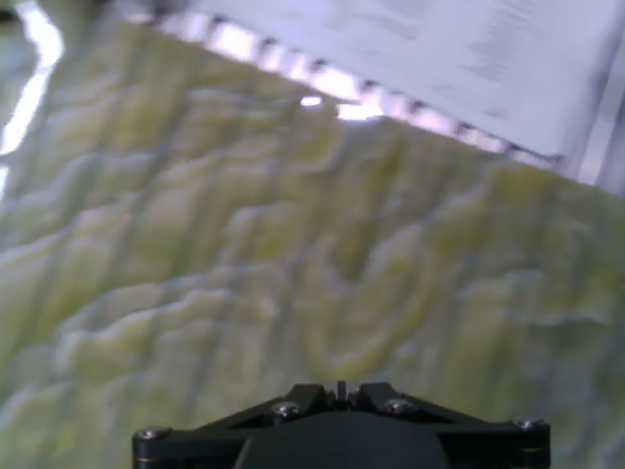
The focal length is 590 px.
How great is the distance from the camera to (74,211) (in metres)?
0.418

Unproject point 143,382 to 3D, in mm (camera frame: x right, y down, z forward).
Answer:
(-114, 100, 412)

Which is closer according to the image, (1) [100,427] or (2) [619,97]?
(1) [100,427]

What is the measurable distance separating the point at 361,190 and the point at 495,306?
13.0 centimetres

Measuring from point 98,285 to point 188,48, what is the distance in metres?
0.178

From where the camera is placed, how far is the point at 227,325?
0.416 m

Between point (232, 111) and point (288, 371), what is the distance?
0.620 feet

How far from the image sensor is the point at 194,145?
424 mm

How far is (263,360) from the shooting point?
415mm

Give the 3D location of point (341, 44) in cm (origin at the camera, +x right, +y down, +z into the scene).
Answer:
(2.2, -13.9, 43.1)

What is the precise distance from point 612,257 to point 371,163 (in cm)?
19.4

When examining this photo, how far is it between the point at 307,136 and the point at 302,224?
0.064m

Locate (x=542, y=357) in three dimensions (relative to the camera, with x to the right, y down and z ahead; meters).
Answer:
(0.168, 0.090, 0.421)

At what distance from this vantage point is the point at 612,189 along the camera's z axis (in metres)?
0.432

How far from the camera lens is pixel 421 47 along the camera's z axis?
1.419 feet

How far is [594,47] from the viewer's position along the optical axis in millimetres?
437

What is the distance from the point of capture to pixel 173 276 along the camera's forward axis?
0.417 metres

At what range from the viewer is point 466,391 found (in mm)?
418

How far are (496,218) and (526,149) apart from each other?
0.057 m
